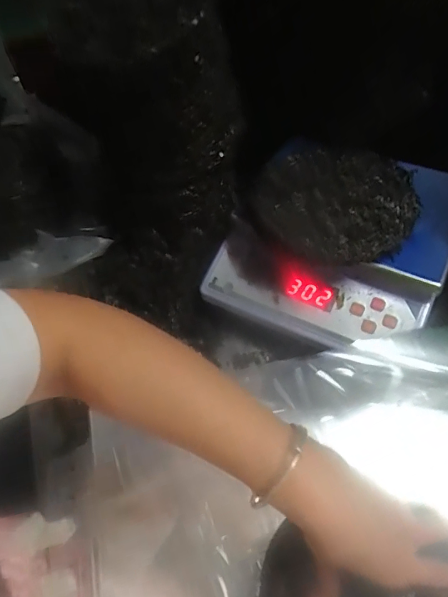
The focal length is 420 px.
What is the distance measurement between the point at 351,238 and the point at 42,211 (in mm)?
477

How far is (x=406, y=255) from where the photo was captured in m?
0.506

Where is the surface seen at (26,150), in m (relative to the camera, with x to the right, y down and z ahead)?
(-0.317, -0.238, 0.681)

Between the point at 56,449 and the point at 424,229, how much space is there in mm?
515

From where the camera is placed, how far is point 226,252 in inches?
23.12

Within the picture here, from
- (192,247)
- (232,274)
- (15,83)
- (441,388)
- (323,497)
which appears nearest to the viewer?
(323,497)

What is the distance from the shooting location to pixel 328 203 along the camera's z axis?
52.8 cm

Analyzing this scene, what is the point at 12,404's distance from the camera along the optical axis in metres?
0.257

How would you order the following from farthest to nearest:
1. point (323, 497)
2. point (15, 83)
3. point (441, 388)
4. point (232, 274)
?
1. point (15, 83)
2. point (232, 274)
3. point (441, 388)
4. point (323, 497)

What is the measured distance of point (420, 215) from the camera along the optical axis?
516mm

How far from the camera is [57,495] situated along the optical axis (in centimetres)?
47.4

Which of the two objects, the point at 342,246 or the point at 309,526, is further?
the point at 342,246

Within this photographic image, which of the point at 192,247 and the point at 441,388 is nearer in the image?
the point at 441,388

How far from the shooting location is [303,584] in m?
0.332

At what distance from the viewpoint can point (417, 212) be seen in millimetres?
515

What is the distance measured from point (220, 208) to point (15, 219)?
0.328 m

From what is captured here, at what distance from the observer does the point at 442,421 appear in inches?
19.17

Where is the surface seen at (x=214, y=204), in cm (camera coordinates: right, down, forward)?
(-1.5, -14.9, 67.7)

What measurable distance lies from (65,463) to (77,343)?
0.278 meters

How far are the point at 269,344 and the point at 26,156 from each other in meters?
0.490

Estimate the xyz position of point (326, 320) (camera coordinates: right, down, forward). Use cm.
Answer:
(12.8, 2.7, 52.9)

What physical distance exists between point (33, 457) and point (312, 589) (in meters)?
0.331

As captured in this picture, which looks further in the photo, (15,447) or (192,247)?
(192,247)
